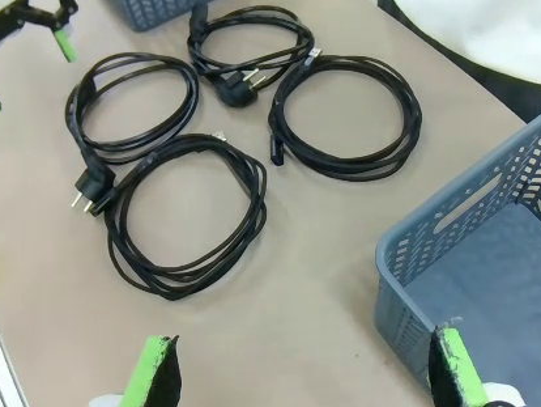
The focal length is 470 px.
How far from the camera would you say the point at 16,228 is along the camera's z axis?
0.475m

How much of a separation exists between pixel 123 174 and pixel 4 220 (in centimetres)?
15.4

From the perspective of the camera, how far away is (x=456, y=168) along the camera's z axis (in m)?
0.463

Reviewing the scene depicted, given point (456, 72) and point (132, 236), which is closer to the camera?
point (132, 236)

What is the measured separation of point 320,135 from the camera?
0.498m

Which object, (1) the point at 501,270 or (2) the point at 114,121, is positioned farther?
(2) the point at 114,121

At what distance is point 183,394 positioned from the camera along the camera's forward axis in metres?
0.374

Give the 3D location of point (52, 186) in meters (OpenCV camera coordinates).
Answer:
(-0.247, -0.020, 0.499)

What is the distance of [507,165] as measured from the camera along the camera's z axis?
348 mm

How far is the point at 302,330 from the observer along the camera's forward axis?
394mm

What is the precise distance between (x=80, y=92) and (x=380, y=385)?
1.504 feet

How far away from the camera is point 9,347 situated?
0.407m

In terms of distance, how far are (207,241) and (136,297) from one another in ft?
0.281

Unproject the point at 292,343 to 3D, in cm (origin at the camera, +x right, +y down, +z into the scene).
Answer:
(1.8, 11.8, 38.9)

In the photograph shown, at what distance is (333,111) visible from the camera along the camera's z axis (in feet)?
1.683

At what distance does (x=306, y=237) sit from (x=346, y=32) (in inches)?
11.81
